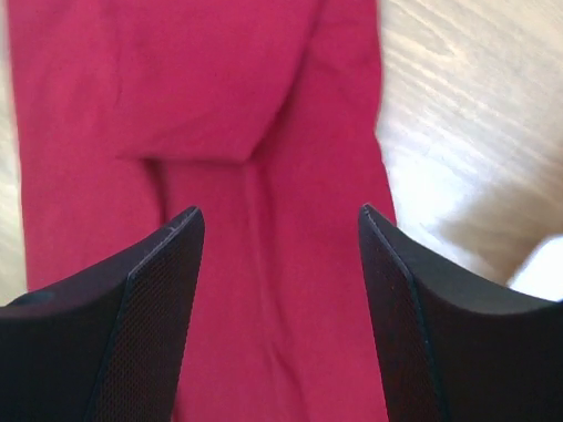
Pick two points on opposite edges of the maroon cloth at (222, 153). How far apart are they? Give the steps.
Physical size: about 26.1 cm
Edge pixels: (21, 168), (376, 142)
Apparent size = sqrt((376 - 21)^2 + (168 - 142)^2) = 356 px
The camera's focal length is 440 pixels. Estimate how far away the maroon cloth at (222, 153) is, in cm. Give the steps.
Distance = focal length * physical size / apparent size = 440 * 26.1 / 356 = 32.3 cm
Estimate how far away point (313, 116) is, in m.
0.29
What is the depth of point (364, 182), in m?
0.29
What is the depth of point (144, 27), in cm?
30.4
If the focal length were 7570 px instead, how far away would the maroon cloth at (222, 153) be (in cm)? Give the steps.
Distance = focal length * physical size / apparent size = 7570 * 26.1 / 356 = 555.0 cm
